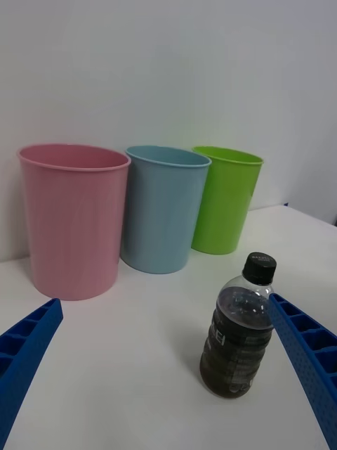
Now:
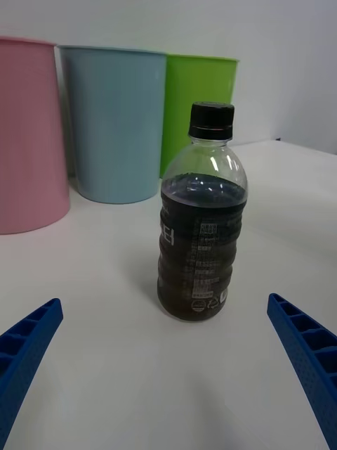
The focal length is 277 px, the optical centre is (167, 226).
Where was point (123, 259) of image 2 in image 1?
[168, 334]
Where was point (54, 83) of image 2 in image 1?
[126, 189]
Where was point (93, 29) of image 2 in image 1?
[149, 131]
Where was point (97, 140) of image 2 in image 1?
[148, 225]
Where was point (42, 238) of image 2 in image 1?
[101, 306]
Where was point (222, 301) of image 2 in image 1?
[250, 385]
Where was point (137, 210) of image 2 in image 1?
[173, 282]
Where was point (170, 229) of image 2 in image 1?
[222, 335]
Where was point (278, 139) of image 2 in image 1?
[286, 204]
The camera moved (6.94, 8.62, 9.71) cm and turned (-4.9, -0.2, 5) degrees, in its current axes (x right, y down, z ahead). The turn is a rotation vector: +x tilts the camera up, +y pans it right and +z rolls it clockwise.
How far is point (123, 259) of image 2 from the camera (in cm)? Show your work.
In image 1: (168, 334)
Lens distortion: small
Corrected for the turn = (168, 334) rotated by (4.9, 0.2, -5) degrees = (177, 307)
Shift in x = 177 - 123 = 54 px
Pixels from centre = 177 - 167 = 10 px
Depth = (focal length * move right - pixels from centre * move ahead) / shift = (277 * 6.94 - 10 * 9.71) / 54 = (1922.38 - 97.1) / 54 = 1825.28 / 54 = 33.8 cm
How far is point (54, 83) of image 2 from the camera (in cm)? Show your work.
In image 1: (126, 189)
Lens distortion: small
Corrected for the turn = (126, 189) rotated by (4.9, 0.2, -5) degrees = (122, 168)
Shift in y = 168 - 83 = 85 px
Pixels from centre = 168 - 226 = -58 px
Depth = (focal length * move down - pixels from centre * move ahead) / shift = (277 * 8.62 - (-58) * 9.71) / 85 = (2387.74 - (-563.18)) / 85 = 2950.92 / 85 = 34.7 cm
